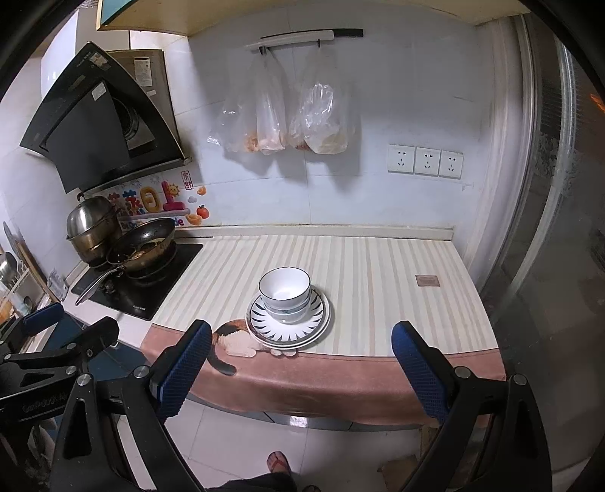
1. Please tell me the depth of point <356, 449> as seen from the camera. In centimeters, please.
86.7cm from the camera.
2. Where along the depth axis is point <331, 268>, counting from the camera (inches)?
It's 30.2in away.
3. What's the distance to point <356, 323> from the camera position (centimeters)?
Roughly 58.8cm from the viewpoint.
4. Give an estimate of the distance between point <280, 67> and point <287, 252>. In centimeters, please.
I get 64.4cm.
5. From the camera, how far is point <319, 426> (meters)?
About 0.986m from the camera.
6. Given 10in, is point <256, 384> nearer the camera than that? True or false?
false
